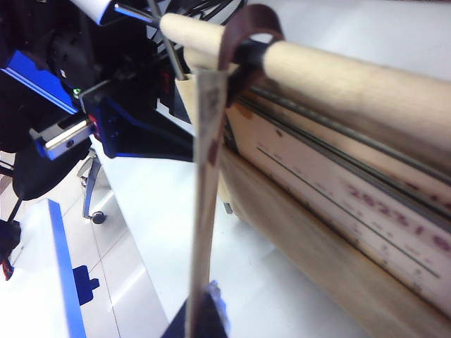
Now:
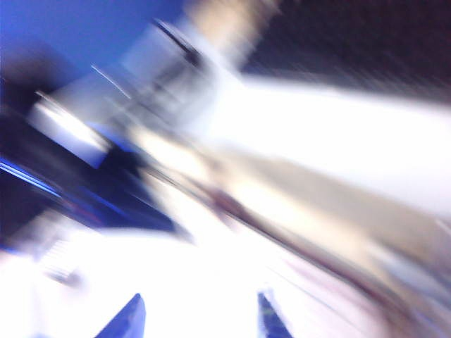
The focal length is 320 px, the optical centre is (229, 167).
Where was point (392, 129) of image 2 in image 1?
out of view
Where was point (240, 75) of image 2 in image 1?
out of view
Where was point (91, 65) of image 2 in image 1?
out of view
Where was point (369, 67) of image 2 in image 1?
out of view
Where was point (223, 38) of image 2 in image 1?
out of view
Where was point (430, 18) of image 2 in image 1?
out of view
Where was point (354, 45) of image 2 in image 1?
out of view
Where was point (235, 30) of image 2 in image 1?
out of view
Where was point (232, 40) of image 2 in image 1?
out of view
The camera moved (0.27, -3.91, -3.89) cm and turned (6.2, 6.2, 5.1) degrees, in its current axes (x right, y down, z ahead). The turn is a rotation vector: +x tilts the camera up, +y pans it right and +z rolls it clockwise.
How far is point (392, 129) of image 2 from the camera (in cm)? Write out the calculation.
Same point in image 1: out of view, so can't triangulate
Depth ≈ 27.8 cm
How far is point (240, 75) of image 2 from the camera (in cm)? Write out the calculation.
Same point in image 1: out of view, so can't triangulate
Depth ≈ 43.0 cm
